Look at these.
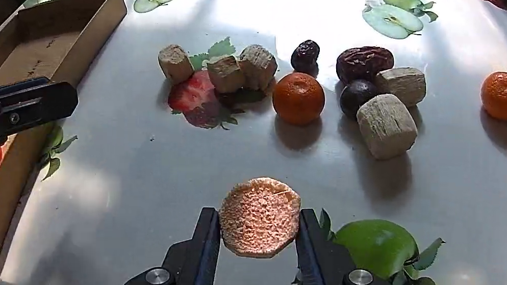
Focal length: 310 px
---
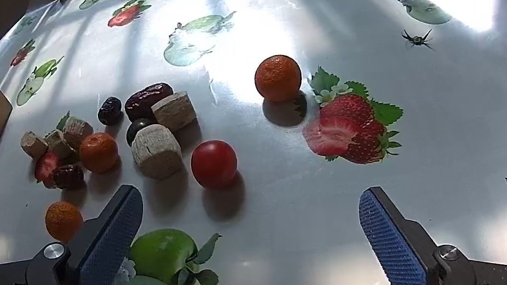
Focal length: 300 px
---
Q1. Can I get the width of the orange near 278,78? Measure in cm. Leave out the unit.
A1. 3.5

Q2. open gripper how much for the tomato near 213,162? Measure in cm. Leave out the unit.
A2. 2.9

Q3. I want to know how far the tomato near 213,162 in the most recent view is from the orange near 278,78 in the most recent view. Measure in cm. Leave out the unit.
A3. 7.7

